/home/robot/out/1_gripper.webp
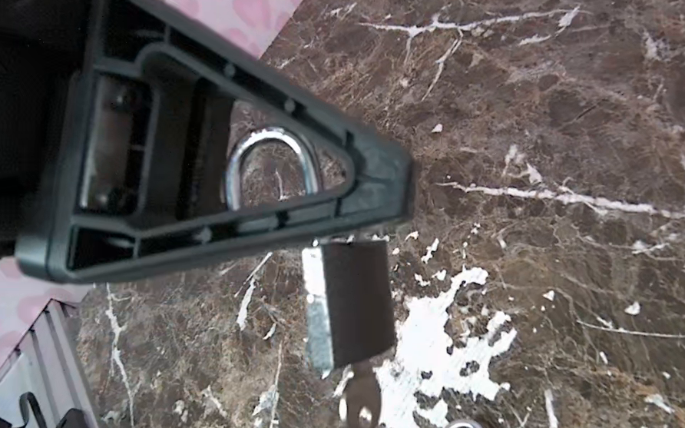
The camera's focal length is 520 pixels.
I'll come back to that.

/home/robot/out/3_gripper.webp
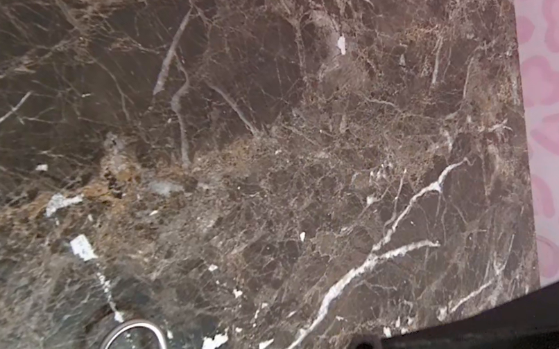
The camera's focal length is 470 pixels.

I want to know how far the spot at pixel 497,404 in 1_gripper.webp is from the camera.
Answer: Roughly 31.8 cm
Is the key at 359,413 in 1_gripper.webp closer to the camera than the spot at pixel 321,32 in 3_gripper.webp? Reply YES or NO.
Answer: NO
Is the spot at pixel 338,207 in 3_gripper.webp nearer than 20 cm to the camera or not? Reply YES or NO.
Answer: NO
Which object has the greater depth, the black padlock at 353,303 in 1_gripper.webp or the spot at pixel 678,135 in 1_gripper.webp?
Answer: The spot at pixel 678,135 in 1_gripper.webp
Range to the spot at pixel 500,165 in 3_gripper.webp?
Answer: Roughly 46.0 cm
